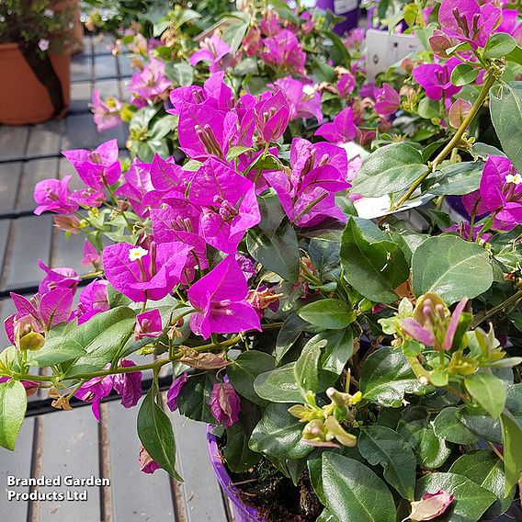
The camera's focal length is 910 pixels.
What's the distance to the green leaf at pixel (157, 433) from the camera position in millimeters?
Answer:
596 mm
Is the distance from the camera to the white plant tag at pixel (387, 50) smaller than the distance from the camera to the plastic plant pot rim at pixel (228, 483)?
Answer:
no
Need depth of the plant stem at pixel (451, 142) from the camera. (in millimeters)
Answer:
638 mm
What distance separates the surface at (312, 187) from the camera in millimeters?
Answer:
585 mm
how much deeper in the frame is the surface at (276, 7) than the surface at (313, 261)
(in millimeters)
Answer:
435 mm
